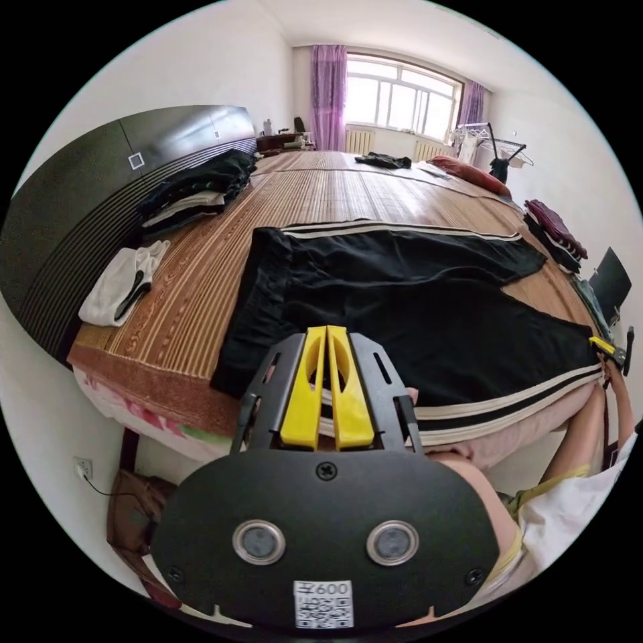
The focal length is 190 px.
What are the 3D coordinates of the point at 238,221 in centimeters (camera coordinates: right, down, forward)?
(-33.5, -40.4, 61.5)

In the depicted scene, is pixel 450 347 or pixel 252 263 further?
pixel 252 263

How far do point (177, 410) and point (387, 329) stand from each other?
421mm

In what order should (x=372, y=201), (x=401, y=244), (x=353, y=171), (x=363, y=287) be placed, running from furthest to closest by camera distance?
(x=353, y=171)
(x=372, y=201)
(x=401, y=244)
(x=363, y=287)

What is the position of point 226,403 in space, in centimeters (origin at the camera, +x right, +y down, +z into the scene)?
(-16.1, 12.4, 27.0)

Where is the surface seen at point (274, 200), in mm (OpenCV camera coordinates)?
(-225, -560, 715)

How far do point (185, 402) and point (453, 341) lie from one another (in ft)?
1.718

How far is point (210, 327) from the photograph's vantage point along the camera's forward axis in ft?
1.156

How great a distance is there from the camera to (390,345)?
1.110 ft

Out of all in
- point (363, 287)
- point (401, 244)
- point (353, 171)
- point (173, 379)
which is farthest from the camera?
point (353, 171)

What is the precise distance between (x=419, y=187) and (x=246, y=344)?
4.404 ft

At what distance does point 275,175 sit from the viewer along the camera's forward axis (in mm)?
977

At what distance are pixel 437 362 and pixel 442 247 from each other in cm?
41.9

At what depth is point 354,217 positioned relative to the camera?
63.3 centimetres

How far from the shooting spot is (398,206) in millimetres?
720

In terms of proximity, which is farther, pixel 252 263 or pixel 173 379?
pixel 252 263

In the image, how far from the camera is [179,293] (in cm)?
40.7

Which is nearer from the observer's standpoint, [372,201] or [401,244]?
[401,244]

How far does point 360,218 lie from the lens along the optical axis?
61.5cm

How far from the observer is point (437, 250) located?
51.3 cm

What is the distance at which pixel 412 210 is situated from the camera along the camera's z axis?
70.7cm

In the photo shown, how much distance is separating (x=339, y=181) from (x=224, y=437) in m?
1.196

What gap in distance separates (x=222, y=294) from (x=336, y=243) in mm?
329
